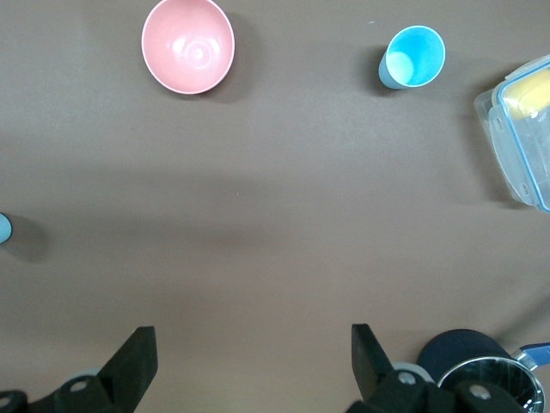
what's the real distance the spot at [438, 99] to the spot at [428, 355]
A rough figure will do.
=> 0.43 m
Tell me the distance from the viewpoint to the single blue cup at [413, 57]. A rough figure will do.
=> 0.49 m
What's the distance from my viewpoint to the spot at [428, 355]? A rough figure will do.
=> 0.57 m
Can you tell if the spot at [491, 102] is closer to the camera than the spot at [150, 126]? Answer yes or no.
=> yes
